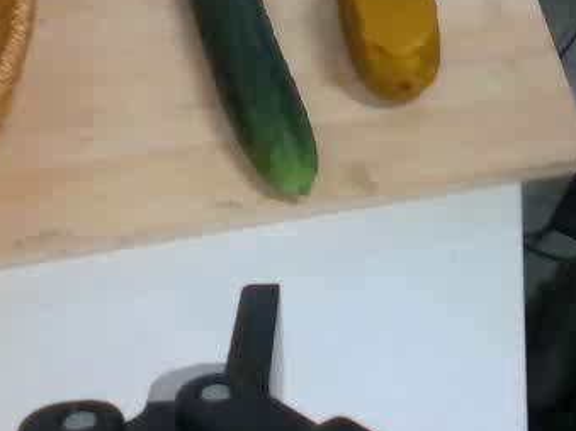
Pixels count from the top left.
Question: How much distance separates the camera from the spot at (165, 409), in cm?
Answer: 14.3 cm

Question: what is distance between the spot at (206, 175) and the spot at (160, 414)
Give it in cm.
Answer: 41.6 cm

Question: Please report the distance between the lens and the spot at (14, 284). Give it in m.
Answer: 0.528 m

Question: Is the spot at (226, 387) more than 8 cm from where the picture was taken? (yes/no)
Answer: Yes

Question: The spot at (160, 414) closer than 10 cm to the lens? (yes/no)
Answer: No

